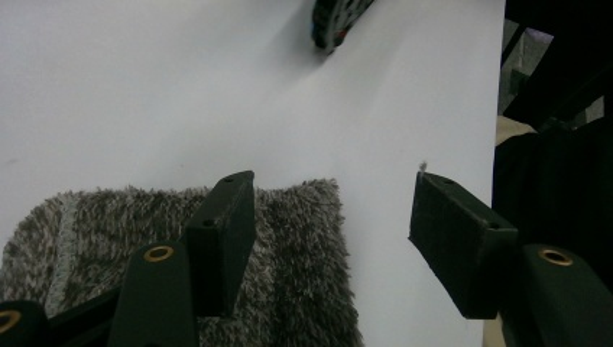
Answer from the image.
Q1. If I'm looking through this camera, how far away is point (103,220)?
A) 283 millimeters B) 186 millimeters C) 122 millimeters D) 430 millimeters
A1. C) 122 millimeters

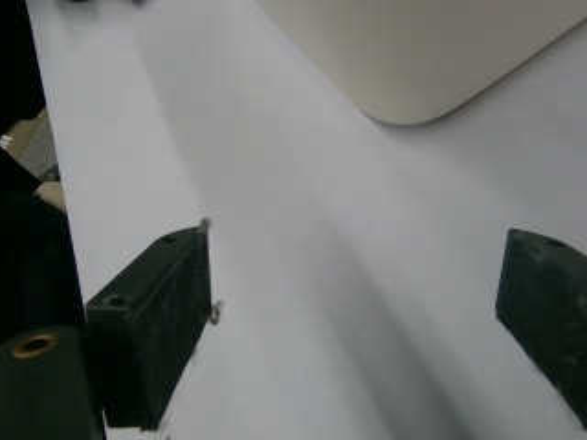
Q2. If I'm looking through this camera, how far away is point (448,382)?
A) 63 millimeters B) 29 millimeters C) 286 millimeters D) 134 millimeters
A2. D) 134 millimeters

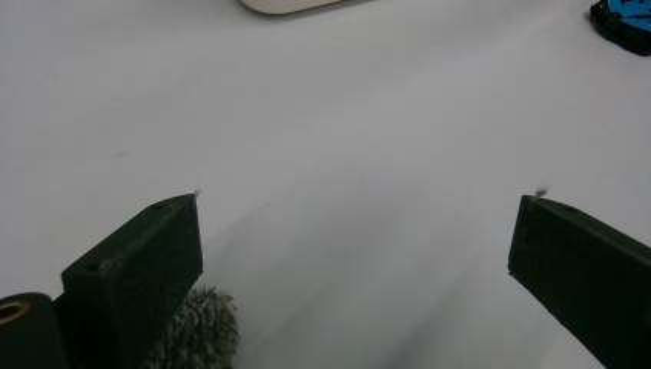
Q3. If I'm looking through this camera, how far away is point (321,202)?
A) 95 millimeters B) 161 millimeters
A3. B) 161 millimeters

